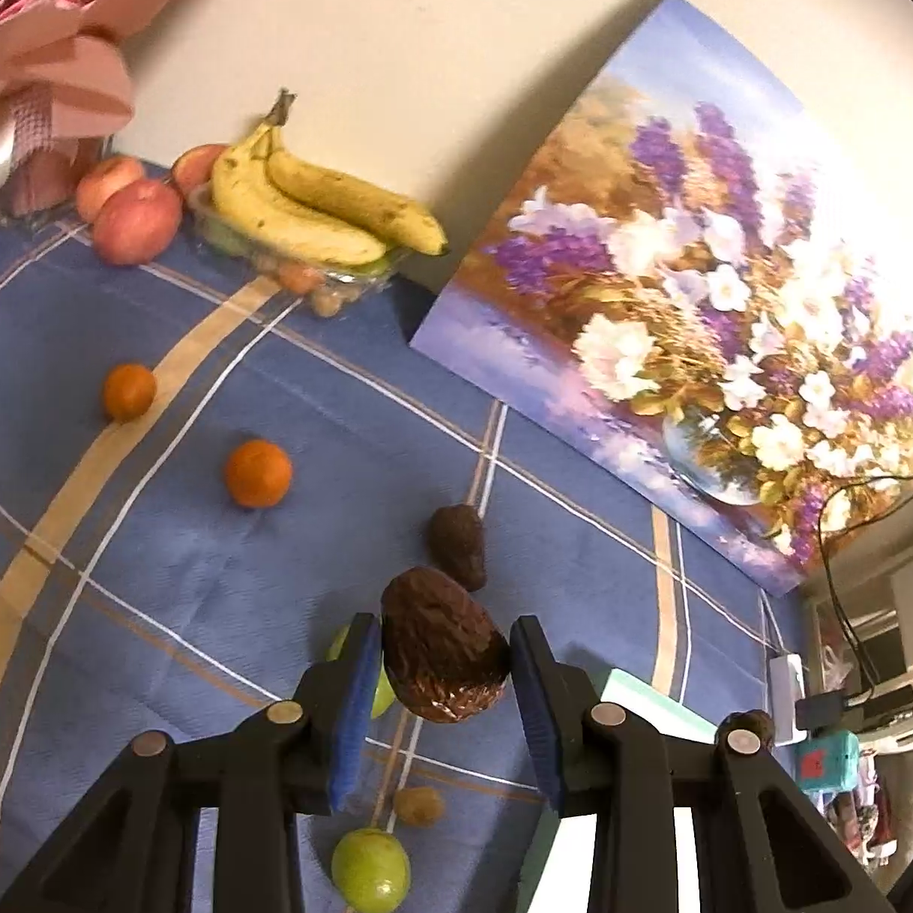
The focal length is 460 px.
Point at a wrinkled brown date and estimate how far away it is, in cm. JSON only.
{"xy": [447, 658], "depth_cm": 11.4}
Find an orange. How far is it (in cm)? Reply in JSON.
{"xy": [255, 472], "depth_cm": 23.3}
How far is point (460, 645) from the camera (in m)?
0.115
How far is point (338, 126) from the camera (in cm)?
29.9
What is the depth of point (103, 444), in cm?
21.7
